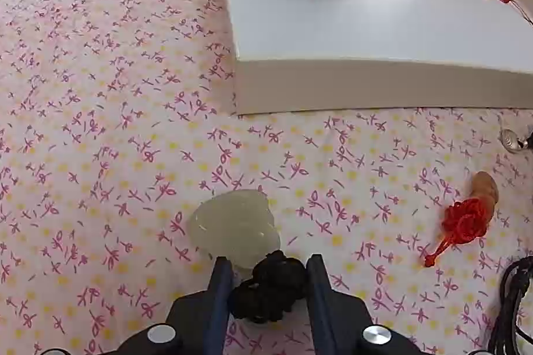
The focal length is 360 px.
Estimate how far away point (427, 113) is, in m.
0.181
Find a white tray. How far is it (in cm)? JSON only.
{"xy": [411, 35], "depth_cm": 21.8}
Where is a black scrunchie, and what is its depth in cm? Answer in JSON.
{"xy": [275, 285], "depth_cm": 11.7}
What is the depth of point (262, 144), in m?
0.161
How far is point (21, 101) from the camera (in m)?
0.167
